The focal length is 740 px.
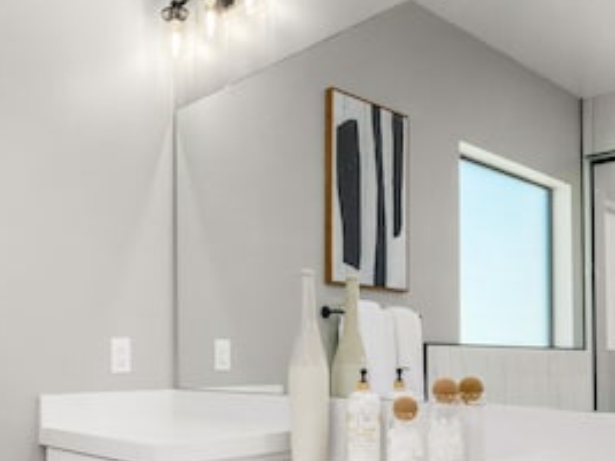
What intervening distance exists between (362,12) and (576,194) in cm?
79

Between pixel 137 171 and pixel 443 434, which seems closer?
pixel 443 434

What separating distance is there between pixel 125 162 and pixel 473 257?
1173 mm

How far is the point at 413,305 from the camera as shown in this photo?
191 centimetres

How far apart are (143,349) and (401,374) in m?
0.91

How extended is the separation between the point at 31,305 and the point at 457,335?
1.19 meters

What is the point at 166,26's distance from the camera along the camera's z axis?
2620 millimetres

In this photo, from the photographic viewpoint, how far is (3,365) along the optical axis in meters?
2.00

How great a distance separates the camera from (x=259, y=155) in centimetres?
232

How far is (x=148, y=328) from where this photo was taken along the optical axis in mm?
2410

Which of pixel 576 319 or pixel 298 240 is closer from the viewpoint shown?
pixel 576 319

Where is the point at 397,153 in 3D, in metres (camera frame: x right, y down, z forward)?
(0.22, -0.19, 2.01)

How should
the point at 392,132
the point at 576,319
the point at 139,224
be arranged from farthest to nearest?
the point at 139,224, the point at 392,132, the point at 576,319

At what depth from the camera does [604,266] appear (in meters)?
1.62

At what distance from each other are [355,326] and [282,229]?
1.30 feet

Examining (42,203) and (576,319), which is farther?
(42,203)

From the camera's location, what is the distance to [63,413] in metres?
2.11

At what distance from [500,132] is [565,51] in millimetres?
211

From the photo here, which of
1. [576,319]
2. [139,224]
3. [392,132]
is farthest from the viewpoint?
[139,224]

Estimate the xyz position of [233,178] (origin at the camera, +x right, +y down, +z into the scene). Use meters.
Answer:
(-0.24, -0.16, 2.39)

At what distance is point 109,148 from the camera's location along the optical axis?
2.37 meters

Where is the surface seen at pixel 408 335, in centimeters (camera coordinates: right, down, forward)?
(24, 27, 190)

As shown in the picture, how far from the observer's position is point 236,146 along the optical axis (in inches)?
94.1
